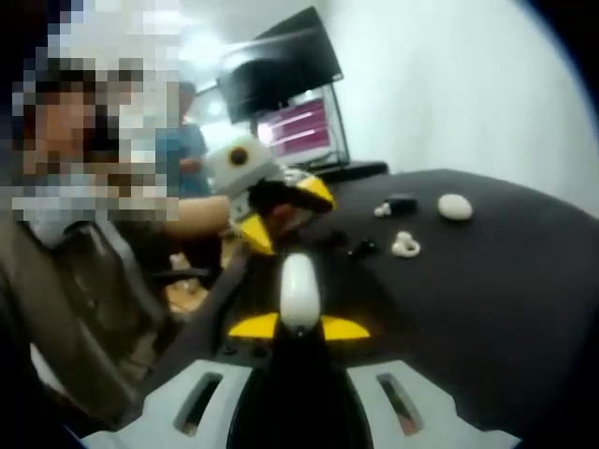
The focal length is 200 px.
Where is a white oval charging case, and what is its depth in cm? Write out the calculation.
Pixel: (299, 288)
Opposite edges: (279, 291), (319, 291)
Size in pixels = 319 - 279 = 40 px
Actual size: about 2.2 cm
Distance from the camera = focal length * actual size / size in pixels = 200 * 2.2 / 40 = 11.0 cm
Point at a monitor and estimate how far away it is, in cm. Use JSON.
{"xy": [283, 70], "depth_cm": 62.0}
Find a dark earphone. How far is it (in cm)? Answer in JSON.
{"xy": [365, 248], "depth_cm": 20.0}
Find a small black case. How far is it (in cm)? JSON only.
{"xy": [401, 201], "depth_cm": 28.8}
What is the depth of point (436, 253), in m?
0.162
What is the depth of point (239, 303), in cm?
16.2
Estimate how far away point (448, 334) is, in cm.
8.0
